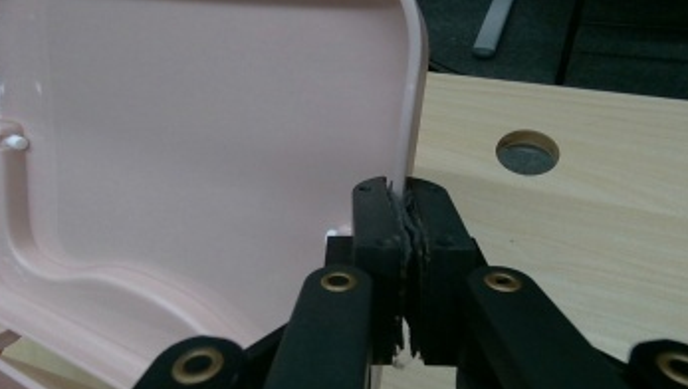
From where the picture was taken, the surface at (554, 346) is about 5.7 cm away.
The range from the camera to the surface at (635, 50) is 123.3 cm.
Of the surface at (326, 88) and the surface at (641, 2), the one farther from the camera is the surface at (641, 2).
